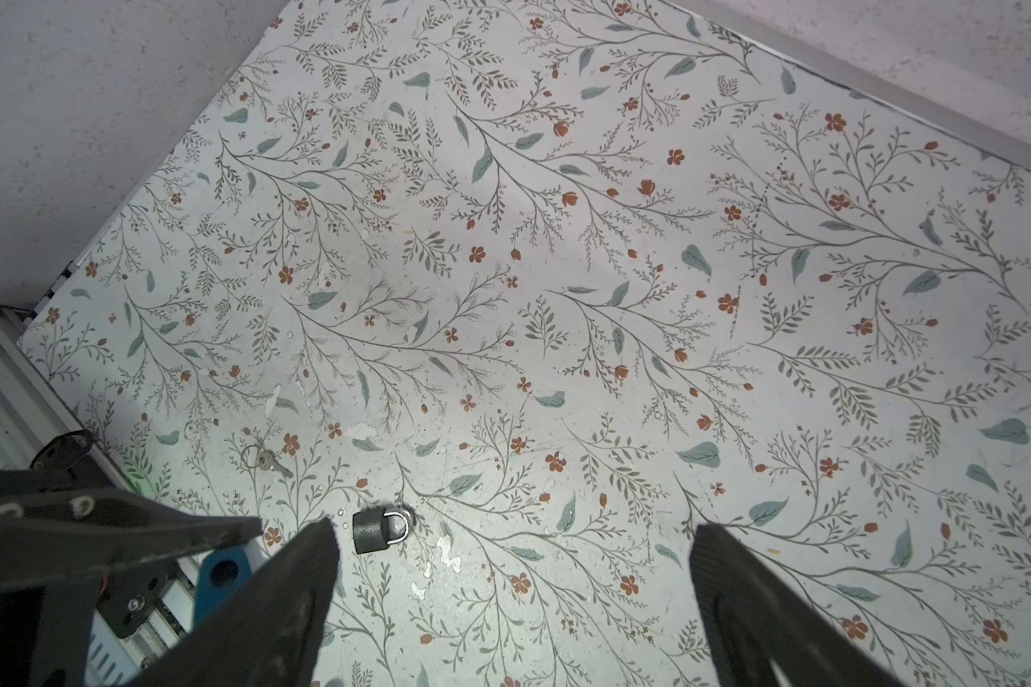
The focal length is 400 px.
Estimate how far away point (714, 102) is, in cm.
39.7
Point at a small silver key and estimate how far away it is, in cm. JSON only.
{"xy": [267, 461], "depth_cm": 38.7}
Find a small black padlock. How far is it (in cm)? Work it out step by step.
Position in the image: (374, 529)
Edges: (353, 533), (412, 522)
Apparent span = √((412 − 353)² + (533 − 522)²) = 60 px
True span ≈ 5.2 cm
Distance from the camera = focal length × true span ÷ apparent span = 400 × 5.2 ÷ 60 = 34.7 cm
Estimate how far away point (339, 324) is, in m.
0.406
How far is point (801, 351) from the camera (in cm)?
34.1
